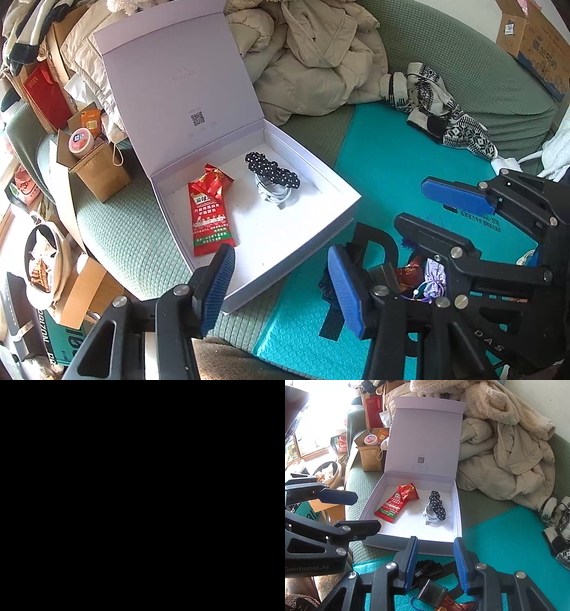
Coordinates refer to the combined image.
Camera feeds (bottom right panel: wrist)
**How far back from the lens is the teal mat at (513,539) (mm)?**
318

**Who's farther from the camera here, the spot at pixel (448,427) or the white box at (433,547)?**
spot at pixel (448,427)

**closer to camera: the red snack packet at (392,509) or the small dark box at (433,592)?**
small dark box

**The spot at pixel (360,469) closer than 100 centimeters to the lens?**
Yes.

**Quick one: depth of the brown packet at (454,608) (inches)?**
7.1

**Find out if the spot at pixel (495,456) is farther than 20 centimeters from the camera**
Yes.

